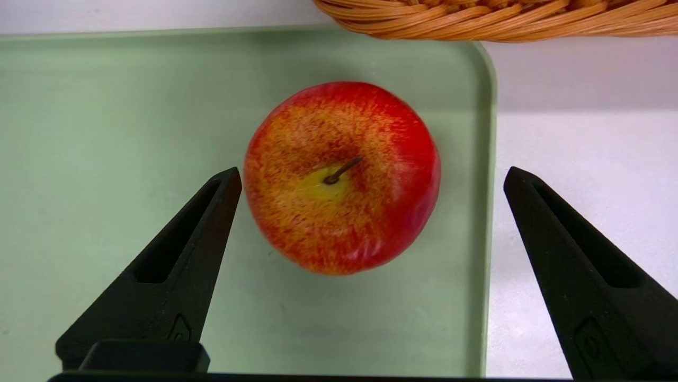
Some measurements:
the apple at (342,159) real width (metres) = 0.071
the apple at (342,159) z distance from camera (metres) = 0.120
